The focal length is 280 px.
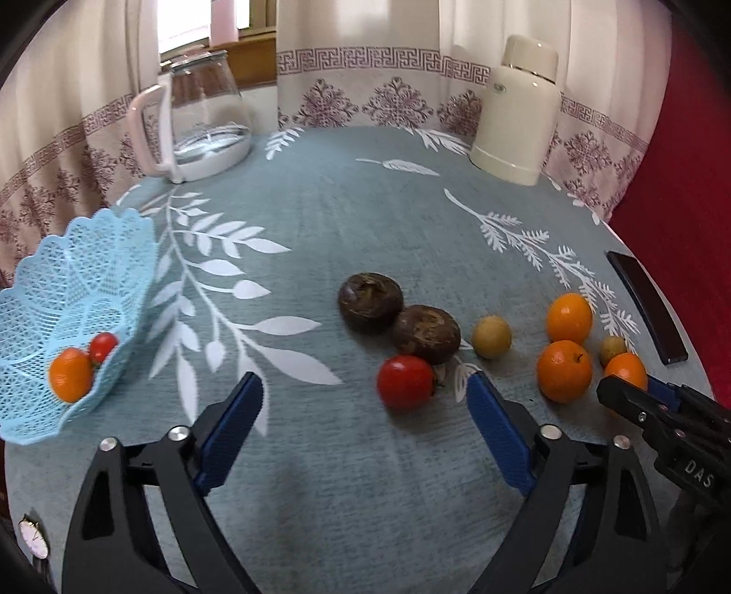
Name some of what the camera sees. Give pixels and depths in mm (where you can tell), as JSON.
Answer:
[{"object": "cream flask", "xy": [517, 114], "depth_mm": 292}, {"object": "red tomato", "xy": [405, 382], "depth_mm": 129}, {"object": "blue lattice basket", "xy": [68, 275]}, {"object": "glass kettle", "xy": [206, 118]}]

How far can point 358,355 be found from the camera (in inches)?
6.43

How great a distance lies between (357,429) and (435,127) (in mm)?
600

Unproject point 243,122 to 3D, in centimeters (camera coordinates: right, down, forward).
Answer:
(-19.9, -29.6, 37.1)

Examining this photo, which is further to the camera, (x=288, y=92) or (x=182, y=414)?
(x=288, y=92)

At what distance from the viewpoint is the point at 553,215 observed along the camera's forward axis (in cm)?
30.1

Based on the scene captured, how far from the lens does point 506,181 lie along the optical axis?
14.15 inches

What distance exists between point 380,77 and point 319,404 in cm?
59.2

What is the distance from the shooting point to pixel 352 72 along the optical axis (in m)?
0.431

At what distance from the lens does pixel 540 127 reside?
0.296 m

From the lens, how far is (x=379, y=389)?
135mm

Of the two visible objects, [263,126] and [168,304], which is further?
[263,126]

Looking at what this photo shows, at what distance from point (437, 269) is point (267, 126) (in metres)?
0.522

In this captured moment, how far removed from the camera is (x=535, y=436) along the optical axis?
0.220 ft

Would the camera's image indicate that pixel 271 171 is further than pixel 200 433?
Yes

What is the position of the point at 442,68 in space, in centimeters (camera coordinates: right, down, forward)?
(16.6, -47.9, 42.0)

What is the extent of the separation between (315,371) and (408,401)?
0.185ft

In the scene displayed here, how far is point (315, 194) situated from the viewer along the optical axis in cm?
28.2
